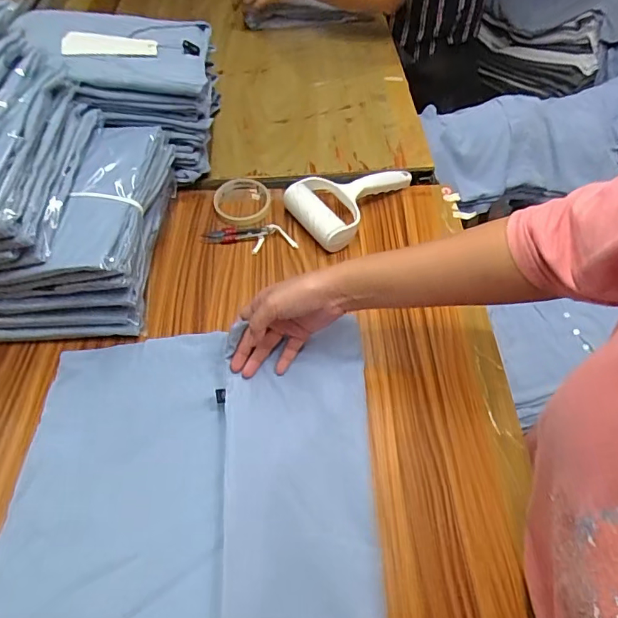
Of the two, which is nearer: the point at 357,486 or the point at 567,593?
the point at 567,593

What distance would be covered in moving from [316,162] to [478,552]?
0.567 meters

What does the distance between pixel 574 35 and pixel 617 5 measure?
0.117m

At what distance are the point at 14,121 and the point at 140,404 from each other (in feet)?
1.015

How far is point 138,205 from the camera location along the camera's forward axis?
21.44 inches

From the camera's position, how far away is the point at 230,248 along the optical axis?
0.647 meters

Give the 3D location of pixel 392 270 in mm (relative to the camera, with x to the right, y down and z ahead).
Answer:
(78, -36, 443)

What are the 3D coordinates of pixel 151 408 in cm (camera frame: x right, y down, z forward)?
(-16.9, 10.6, 50.7)

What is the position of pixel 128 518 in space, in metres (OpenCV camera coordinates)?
(-0.170, 0.197, 0.446)

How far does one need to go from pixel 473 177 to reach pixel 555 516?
791 millimetres

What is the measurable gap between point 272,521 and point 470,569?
180mm

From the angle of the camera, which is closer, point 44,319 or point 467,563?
point 467,563

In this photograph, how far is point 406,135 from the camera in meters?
0.774

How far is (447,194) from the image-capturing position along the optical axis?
71.1 cm

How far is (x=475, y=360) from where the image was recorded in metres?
0.550

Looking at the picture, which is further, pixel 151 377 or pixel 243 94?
pixel 243 94

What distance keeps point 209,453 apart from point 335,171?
461mm

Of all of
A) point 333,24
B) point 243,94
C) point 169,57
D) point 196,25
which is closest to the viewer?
point 169,57

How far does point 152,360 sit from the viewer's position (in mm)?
535

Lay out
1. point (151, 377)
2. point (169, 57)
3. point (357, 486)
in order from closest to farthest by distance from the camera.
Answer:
point (357, 486) < point (151, 377) < point (169, 57)

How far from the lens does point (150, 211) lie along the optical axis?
57.2cm

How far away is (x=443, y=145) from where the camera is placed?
91.3 centimetres

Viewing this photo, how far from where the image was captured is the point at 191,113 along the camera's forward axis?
2.095ft
